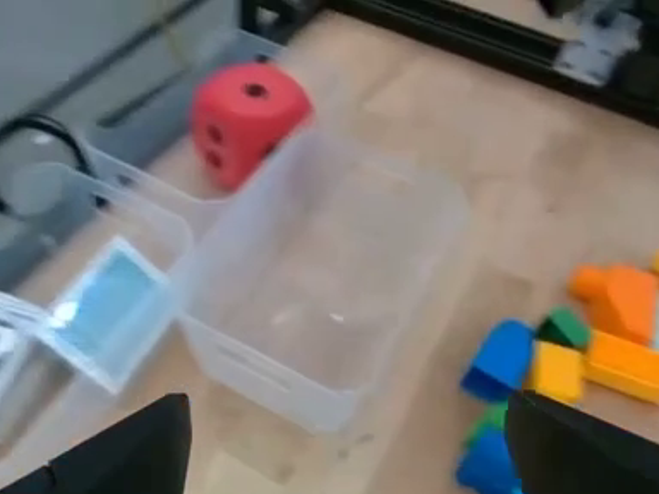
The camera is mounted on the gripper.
Would the right arm have the shorter reach to the green block at [565, 330], if arms stood at the photo's left and right edges?

Yes

Which of the red die at [251, 103] or the orange block at [618, 289] does not have the other one to its right, from the camera's view?

The orange block

In a photo editor, should I drag the green block at [565, 330] right or left to bring it horizontally closer to the red die at [251, 103]?

Left

Suppose the image is mirrored top-to-bottom; is the green block at [565, 330] then positioned higher in it than the red die at [251, 103]?

Yes

